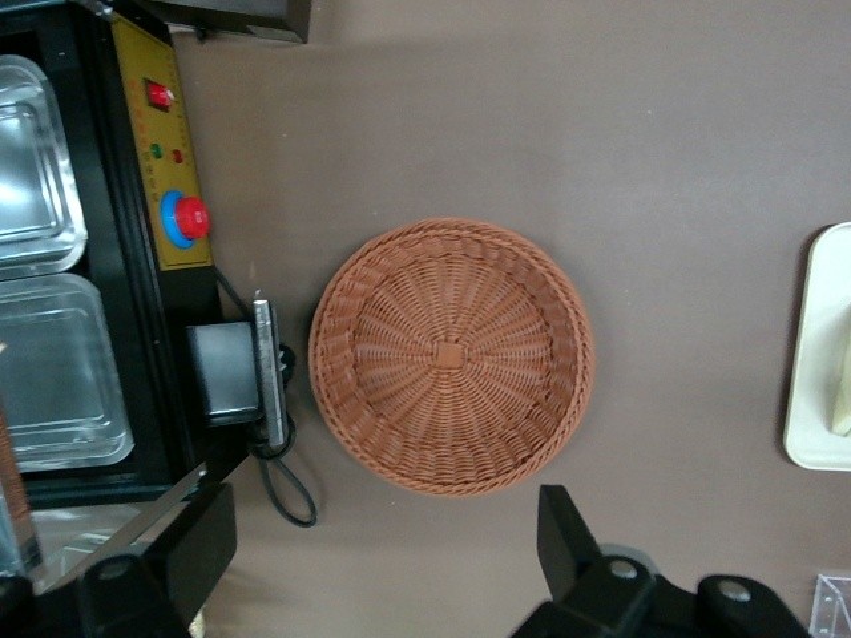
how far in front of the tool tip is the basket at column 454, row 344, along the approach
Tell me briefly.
15.7 inches along the approach axis.
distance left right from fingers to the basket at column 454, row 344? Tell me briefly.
1.6 inches right, approximately.
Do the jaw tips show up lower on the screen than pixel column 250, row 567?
No.
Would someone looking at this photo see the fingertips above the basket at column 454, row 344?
No.
